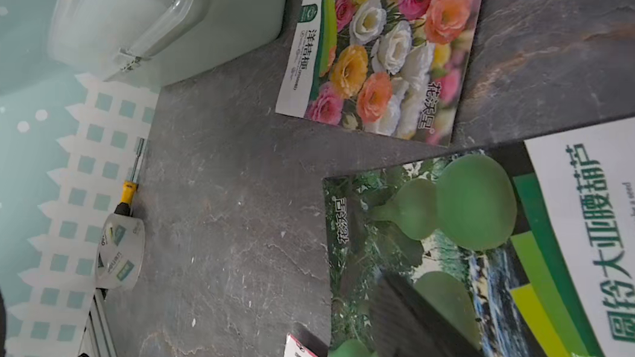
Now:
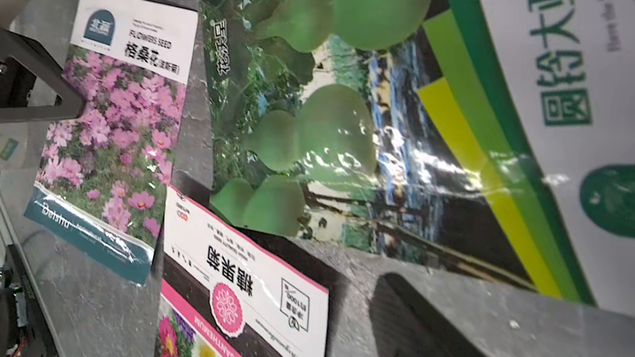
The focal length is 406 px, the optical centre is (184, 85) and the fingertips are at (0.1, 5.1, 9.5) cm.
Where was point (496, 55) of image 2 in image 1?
[569, 274]
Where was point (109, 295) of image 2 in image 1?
out of view
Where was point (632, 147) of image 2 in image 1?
out of view
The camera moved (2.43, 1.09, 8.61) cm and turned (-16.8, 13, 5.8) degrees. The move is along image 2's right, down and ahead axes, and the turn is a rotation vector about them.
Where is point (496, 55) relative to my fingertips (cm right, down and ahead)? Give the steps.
Same point in image 1: (569, 274)
Lens distortion: small
Without the rotation = (569, 274) rotated by (16.8, -13, -5.8) degrees = (413, 99)
Parallax in x = 413 - 496 = -83 px
Pixels from centre = 413 - 184 = 229 px
Depth = (focal length × move right - pixels from centre × move ahead) / parallax = (406 × 2.43 - 229 × 8.61) / (-83) = (986.58 - 1971.69) / (-83) = -985.11 / (-83) = 11.9 cm
Right of the camera = (x - centre x) × depth / focal length = (496 - 184) × 11.9 / 406 = 9.1 cm
Down from the camera = (y - centre y) × depth / focal length = (55 - 85) × 11.9 / 406 = -0.9 cm
Offset = (right, down, depth) - fingertips = (9.1, -0.9, 11.9) - (0.1, 5.1, 9.5) = (9.0, -6.0, 2.4) cm
Between the fingers? no
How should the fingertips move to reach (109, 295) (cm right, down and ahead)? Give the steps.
Same point in image 1: out of view, so can't triangulate
Depth by eye ≈ 32.5 cm
Right of the camera ≈ -6.0 cm
Down from the camera ≈ 15.7 cm
Offset = (right, down, depth) - fingertips = (-6.0, 15.7, 32.5) - (0.1, 5.1, 9.5) = (-6.1, 10.6, 23.0) cm
Between the fingers? no
